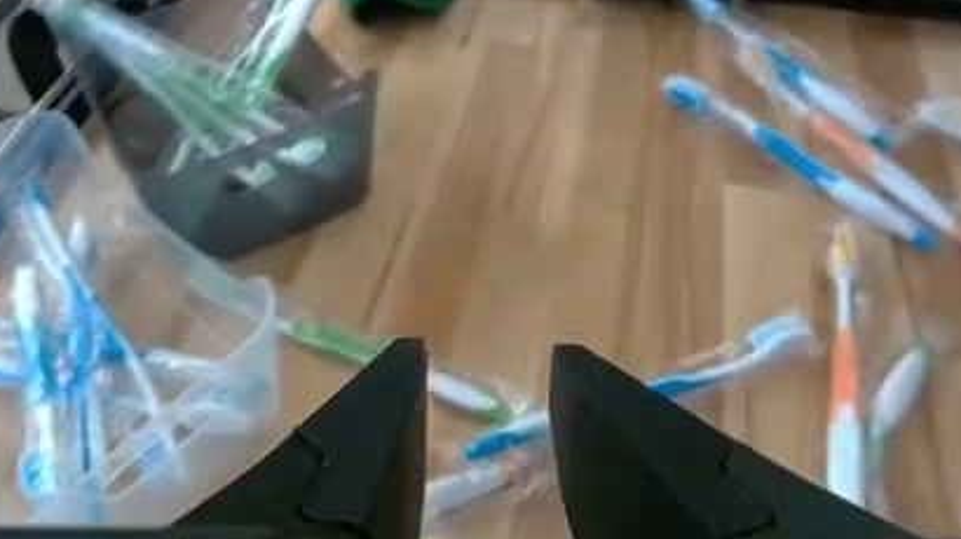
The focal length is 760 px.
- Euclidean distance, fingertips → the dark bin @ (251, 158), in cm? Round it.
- approx 29 cm
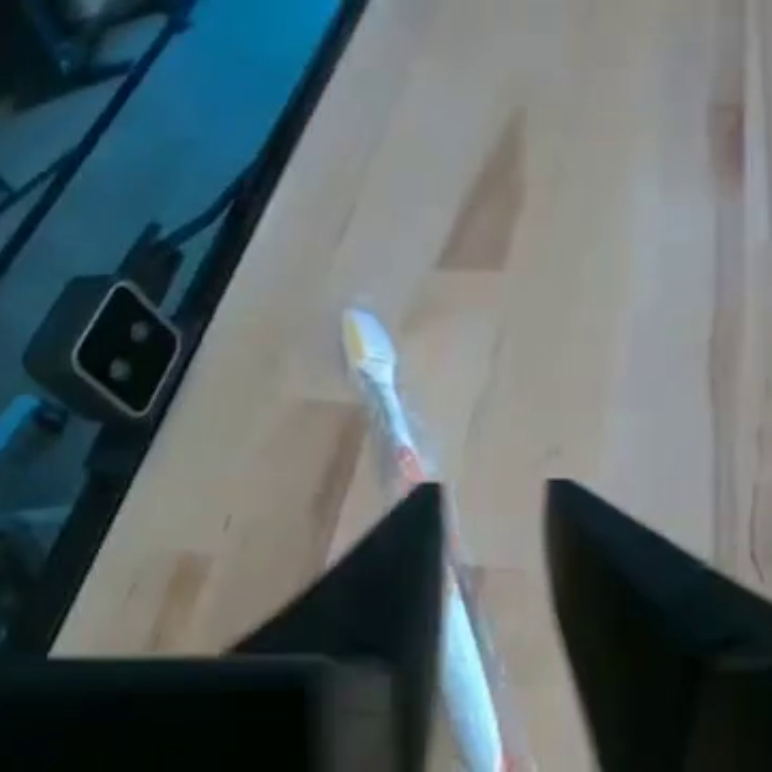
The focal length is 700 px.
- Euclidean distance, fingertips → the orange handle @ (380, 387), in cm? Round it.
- approx 17 cm
